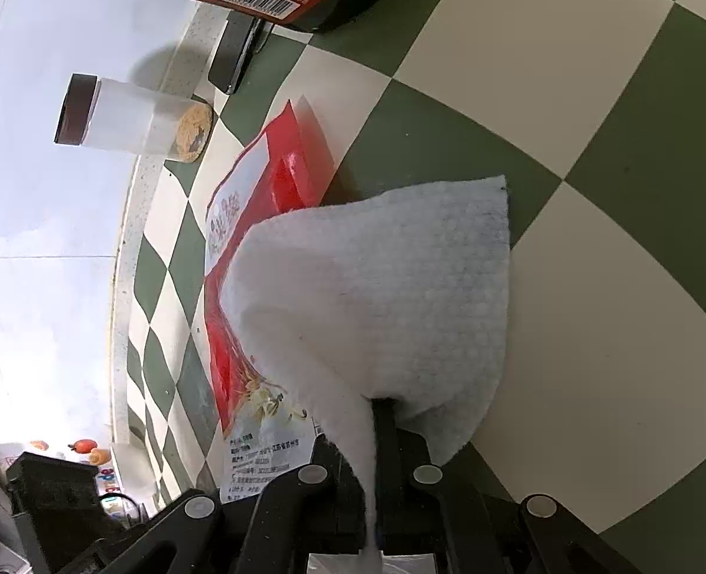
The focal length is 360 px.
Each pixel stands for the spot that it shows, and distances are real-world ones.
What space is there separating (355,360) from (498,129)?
0.260 ft

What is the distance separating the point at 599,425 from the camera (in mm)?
72

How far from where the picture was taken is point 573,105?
73mm

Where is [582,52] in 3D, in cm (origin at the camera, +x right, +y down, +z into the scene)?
(6.1, -6.6, 6.8)

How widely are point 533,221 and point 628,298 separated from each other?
0.032 metres

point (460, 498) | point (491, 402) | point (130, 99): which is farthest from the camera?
point (130, 99)

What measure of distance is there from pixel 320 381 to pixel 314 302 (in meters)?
0.024

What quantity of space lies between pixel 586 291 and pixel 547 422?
3.7 centimetres

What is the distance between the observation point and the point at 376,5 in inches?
4.65

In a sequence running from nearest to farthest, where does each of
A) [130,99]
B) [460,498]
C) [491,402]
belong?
[460,498]
[491,402]
[130,99]

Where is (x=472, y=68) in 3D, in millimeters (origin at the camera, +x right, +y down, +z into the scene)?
(36, -68, 93)

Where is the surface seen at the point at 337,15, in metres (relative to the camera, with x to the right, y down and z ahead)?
(-0.009, -0.118, 0.124)

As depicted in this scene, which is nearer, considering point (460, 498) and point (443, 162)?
point (460, 498)

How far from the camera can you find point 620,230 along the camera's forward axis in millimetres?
68

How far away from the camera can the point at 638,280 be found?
0.066 m

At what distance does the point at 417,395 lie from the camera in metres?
0.102

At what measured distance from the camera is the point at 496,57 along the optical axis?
8.7 centimetres

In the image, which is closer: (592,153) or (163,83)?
(592,153)

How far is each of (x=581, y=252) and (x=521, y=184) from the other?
0.024 metres

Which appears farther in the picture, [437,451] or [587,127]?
[437,451]

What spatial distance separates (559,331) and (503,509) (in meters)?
0.046

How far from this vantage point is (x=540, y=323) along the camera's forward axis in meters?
0.085

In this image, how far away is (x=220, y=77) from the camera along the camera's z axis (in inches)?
8.49
